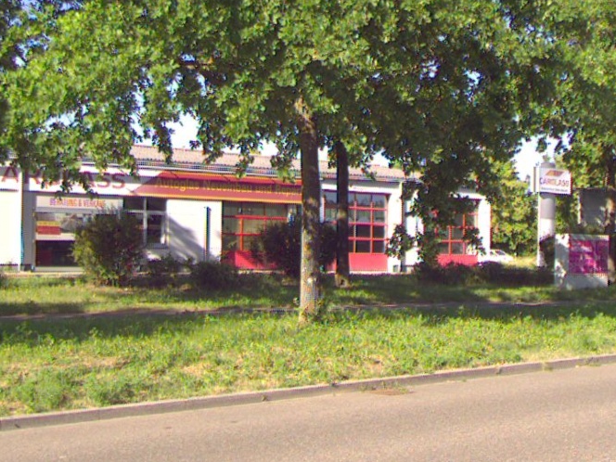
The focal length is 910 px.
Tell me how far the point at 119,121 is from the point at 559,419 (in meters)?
6.75

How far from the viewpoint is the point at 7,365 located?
10.3 meters

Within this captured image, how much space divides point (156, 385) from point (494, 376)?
4402 millimetres

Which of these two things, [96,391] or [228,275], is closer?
[96,391]

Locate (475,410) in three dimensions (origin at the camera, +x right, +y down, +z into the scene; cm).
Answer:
(161, 167, 904)

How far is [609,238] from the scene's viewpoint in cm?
3303

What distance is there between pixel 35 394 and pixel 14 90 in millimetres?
6325

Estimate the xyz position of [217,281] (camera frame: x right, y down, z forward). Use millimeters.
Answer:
(-2378, 1255, 23574)

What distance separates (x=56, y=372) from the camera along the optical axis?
939 cm

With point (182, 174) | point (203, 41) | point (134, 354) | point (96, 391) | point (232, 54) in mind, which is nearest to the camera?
point (96, 391)

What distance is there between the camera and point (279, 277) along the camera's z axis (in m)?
25.1

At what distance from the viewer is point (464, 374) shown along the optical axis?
1177 cm

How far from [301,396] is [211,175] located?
2681 cm

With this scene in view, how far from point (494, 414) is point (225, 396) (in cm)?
278

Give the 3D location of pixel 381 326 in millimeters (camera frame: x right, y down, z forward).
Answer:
(1095, 1402, 14095)

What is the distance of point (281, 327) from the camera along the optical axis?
1366 cm

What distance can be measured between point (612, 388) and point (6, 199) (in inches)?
972

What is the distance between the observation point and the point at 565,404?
9425mm

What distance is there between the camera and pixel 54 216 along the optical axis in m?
31.9

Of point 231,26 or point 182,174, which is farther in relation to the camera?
point 182,174

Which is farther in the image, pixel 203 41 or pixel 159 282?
pixel 159 282

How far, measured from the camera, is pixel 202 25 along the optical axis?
11.5 metres

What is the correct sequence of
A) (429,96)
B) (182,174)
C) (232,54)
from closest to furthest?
1. (232,54)
2. (429,96)
3. (182,174)
